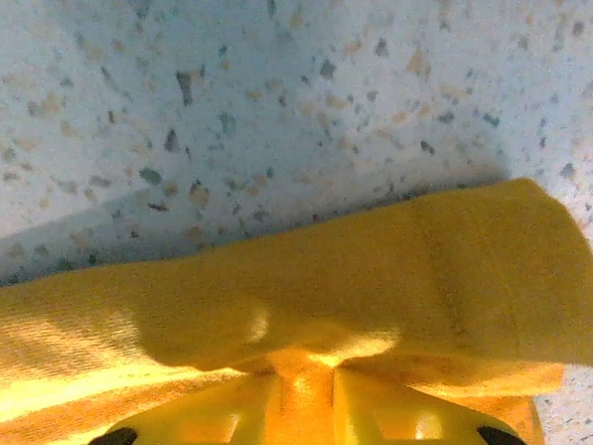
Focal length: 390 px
How far must the fingertips go to be at the orange-yellow t-shirt @ (376, 277)?
A: 0.9 centimetres B: 7.7 centimetres C: 1.9 centimetres D: 3.8 centimetres
D: 3.8 centimetres
